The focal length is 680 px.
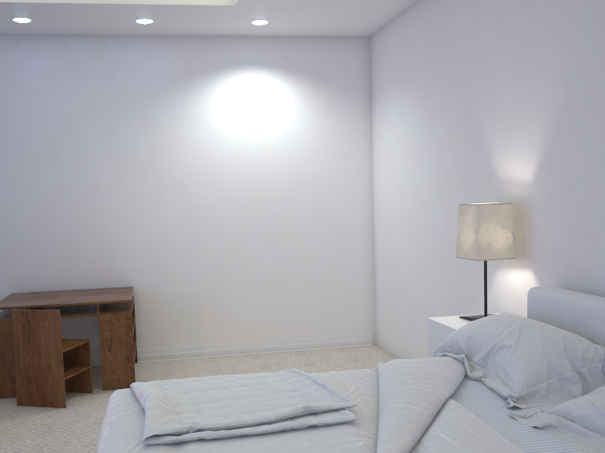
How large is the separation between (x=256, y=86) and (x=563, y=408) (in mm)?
3830

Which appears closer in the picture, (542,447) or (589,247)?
(542,447)

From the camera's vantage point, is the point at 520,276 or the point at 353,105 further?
the point at 353,105

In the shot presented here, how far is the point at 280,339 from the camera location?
550 cm

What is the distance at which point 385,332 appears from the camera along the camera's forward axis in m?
5.44

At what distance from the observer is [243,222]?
540 centimetres

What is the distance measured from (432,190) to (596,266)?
5.52ft

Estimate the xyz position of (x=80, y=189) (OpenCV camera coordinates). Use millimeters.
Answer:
(-1682, -284, 5118)

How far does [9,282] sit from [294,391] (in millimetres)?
3389

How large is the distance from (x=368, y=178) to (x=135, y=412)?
142 inches

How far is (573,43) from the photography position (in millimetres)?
2992

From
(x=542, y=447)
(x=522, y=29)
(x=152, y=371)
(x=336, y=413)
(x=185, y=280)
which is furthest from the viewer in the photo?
(x=185, y=280)

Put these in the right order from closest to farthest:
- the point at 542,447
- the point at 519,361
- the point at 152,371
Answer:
the point at 542,447, the point at 519,361, the point at 152,371

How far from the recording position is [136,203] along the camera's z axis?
5.21m

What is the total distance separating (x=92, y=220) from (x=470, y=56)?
9.72 ft

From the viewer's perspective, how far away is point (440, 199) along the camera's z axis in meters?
4.35

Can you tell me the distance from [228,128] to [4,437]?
9.18 ft

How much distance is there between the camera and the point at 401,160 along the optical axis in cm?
499

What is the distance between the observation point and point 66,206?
201 inches

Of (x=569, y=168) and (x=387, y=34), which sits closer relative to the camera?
(x=569, y=168)

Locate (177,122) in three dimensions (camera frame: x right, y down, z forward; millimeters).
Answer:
(-962, -803, 5259)

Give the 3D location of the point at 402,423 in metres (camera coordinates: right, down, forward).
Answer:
(0.30, 0.59, 2.03)

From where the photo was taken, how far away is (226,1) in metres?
4.49
